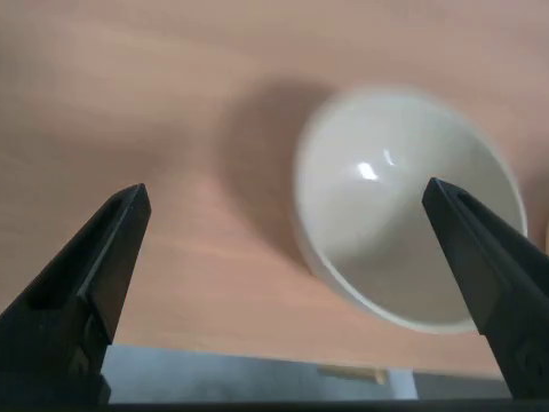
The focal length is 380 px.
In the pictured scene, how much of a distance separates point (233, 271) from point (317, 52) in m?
0.195

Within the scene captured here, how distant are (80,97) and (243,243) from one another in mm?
130

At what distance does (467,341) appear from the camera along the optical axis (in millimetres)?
232

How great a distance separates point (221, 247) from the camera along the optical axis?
20.6 centimetres

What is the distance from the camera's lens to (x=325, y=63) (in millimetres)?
297

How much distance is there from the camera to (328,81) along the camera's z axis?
0.290 metres

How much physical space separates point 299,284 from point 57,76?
0.621ft

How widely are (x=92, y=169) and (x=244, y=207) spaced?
0.087 metres

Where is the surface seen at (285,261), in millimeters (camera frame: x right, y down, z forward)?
(6, 32, 215)

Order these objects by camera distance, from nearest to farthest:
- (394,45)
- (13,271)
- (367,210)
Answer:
(13,271), (367,210), (394,45)

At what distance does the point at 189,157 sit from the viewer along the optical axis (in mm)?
224

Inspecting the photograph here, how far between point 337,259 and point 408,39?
0.239 m

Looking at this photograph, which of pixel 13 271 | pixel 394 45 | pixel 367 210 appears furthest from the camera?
pixel 394 45

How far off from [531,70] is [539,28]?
9.2 centimetres

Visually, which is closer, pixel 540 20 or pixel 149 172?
pixel 149 172

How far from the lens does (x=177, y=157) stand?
221mm

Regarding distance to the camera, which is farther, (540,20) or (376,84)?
(540,20)

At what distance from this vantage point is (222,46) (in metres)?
0.271

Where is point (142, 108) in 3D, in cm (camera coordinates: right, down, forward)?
(-8.2, -6.1, 22.8)

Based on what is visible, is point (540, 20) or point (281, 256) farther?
point (540, 20)

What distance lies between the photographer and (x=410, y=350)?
0.217 m

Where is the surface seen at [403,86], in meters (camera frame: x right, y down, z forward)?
(0.107, -0.100, 0.316)

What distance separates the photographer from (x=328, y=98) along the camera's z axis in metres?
0.281
